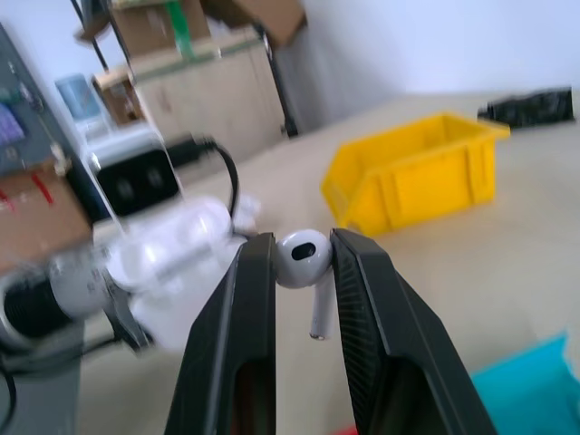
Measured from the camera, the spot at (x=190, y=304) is 5.4 inches away.
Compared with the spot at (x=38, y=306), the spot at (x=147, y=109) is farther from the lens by 27.8 inches.
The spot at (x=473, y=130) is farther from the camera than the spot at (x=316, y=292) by 11.6 inches.
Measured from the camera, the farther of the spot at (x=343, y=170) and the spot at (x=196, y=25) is the spot at (x=196, y=25).
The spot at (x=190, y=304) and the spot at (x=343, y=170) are 14.0 inches apart.
